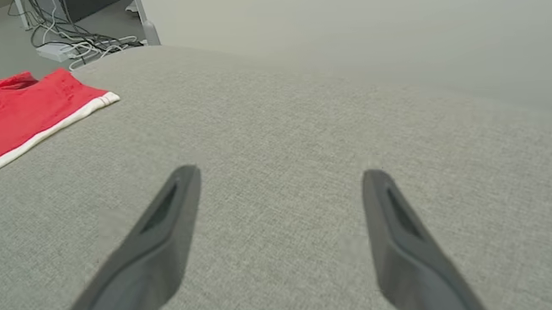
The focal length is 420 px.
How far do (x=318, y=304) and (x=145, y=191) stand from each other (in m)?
0.155

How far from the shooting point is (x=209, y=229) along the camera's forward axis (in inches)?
9.92

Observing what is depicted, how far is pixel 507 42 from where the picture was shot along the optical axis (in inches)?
21.91

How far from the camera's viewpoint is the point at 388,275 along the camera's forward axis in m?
0.083

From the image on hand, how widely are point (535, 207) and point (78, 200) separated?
0.300 metres

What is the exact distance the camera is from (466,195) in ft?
0.807

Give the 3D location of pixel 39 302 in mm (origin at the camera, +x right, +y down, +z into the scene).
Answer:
(-134, 84, 231)

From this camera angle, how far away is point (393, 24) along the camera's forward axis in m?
0.649

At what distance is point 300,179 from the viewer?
0.278m

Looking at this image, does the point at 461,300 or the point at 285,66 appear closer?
the point at 461,300

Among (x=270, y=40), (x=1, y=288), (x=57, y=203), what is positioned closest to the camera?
(x=1, y=288)

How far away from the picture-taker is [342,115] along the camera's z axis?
1.131 ft

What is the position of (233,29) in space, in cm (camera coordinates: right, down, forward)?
(-9.2, -27.4, 89.2)

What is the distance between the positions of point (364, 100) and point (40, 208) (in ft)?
0.906

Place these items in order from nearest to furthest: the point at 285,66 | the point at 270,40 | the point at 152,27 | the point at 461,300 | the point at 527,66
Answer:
the point at 461,300 → the point at 285,66 → the point at 527,66 → the point at 270,40 → the point at 152,27

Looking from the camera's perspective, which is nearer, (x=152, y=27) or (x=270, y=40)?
(x=270, y=40)

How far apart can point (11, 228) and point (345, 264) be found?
234mm

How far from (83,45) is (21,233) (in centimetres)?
179.2

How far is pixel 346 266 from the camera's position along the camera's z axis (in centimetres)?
21.5

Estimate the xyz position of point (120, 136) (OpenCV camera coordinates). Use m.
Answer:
(-0.138, -0.017, 0.367)

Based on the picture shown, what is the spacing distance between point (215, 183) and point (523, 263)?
192 millimetres

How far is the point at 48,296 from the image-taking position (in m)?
0.233

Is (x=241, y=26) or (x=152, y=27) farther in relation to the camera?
(x=152, y=27)
